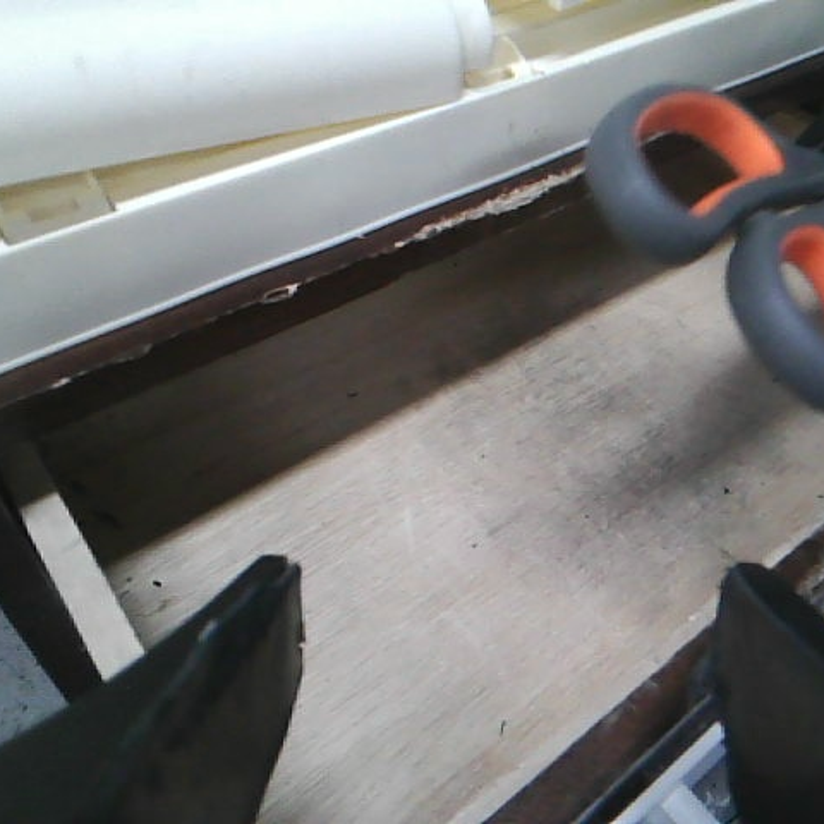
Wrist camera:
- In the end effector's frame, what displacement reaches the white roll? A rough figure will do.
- left by 8 centimetres, up by 7 centimetres and forward by 7 centimetres
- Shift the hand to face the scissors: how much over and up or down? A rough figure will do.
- right by 7 centimetres and up by 4 centimetres
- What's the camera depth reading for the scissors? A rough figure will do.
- around 20 centimetres
